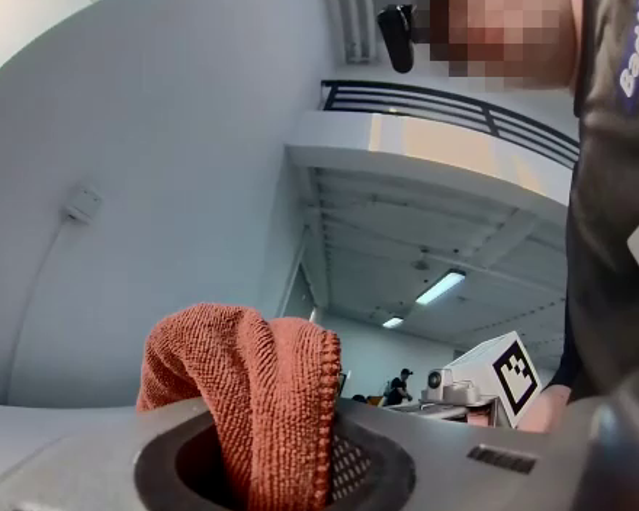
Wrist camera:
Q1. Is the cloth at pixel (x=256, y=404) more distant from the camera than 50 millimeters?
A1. yes

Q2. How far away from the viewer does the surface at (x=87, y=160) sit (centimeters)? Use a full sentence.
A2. Relative to the camera, the surface at (x=87, y=160) sits at a depth of 33 centimeters.

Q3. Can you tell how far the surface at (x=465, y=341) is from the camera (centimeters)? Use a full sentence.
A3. Looking through the camera, the surface at (x=465, y=341) is about 480 centimeters away.

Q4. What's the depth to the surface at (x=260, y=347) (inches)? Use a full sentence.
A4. The surface at (x=260, y=347) lies at roughly 3 inches from the camera.

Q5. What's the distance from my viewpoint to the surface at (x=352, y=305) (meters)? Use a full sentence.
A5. The surface at (x=352, y=305) appears at a camera distance of 5.11 meters.

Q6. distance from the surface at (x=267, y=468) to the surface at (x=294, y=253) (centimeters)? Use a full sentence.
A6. In the real scene, the surface at (x=267, y=468) and the surface at (x=294, y=253) are separated by 217 centimeters, point to point.

